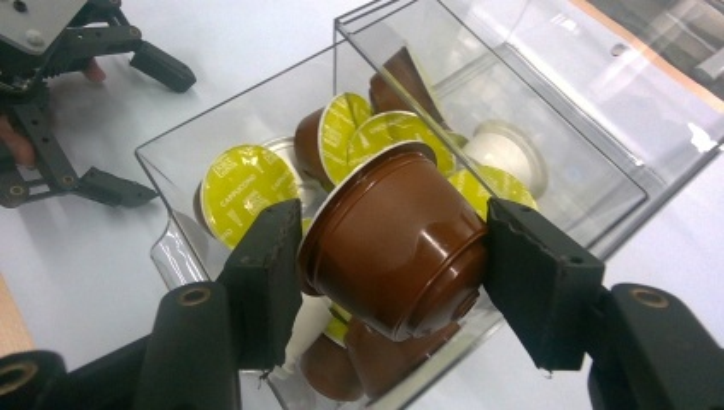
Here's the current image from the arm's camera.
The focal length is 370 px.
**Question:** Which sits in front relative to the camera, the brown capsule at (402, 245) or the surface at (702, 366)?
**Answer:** The surface at (702, 366)

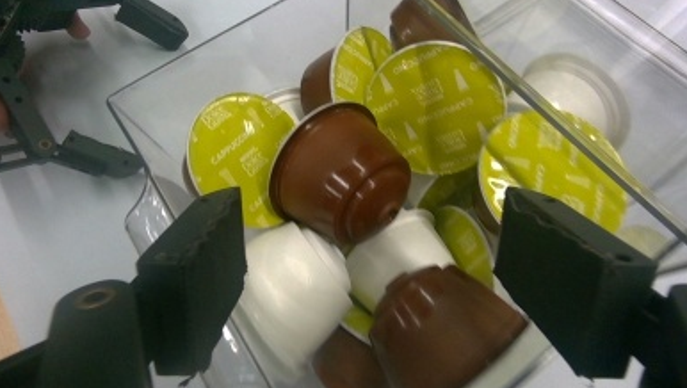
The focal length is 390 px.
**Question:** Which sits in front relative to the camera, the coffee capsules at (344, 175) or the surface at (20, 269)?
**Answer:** The coffee capsules at (344, 175)

